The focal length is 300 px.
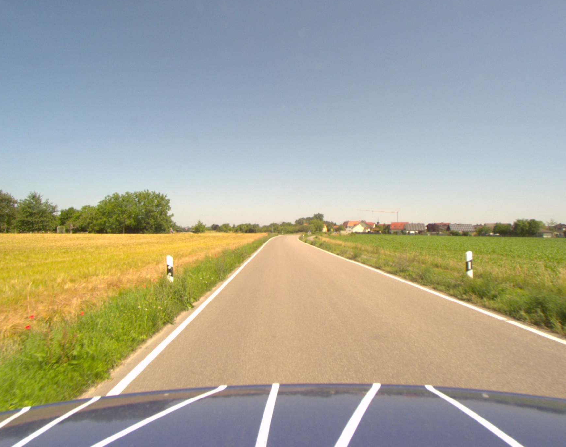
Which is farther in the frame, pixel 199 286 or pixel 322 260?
pixel 322 260

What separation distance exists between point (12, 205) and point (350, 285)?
83.0m

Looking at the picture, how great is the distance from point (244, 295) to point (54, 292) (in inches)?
188

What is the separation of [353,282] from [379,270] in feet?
9.86

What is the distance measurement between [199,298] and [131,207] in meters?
66.0

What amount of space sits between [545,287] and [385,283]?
5.57m

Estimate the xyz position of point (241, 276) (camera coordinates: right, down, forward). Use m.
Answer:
(-1.59, 2.04, 11.25)

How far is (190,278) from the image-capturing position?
28.6 ft

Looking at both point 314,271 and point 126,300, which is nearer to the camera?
point 126,300

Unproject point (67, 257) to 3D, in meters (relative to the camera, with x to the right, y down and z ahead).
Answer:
(-13.47, 2.14, 18.26)

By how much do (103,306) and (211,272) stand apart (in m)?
4.82

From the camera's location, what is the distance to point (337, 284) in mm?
9181

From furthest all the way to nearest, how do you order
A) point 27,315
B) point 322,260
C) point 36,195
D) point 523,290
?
point 36,195, point 322,260, point 523,290, point 27,315

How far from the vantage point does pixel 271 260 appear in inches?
680

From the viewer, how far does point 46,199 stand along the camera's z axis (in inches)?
2388

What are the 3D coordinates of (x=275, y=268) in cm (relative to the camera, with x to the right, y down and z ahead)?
(-35, 206, 1331)

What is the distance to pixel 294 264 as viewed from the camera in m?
14.5

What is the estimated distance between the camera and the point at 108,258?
18403mm

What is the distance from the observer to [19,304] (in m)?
6.21

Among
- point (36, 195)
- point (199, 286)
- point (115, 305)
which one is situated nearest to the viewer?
point (115, 305)

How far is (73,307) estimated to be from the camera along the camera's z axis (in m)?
5.54

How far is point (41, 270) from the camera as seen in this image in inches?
491

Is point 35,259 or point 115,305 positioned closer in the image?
point 115,305
